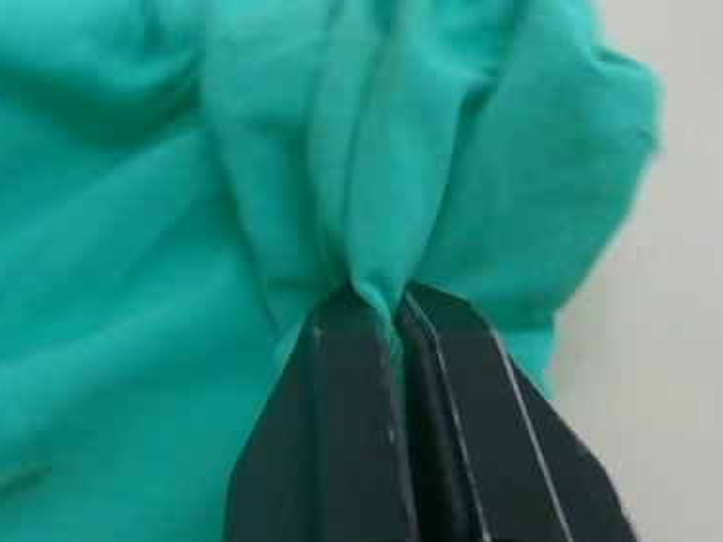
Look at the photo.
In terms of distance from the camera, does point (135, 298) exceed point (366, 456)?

Yes

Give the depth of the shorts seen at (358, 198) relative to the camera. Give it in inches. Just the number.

3.6

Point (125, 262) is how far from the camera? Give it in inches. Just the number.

4.1

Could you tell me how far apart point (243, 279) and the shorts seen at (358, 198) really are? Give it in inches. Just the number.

0.9

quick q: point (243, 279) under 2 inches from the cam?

No

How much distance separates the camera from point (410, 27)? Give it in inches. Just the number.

3.9

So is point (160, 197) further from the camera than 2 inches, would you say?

Yes

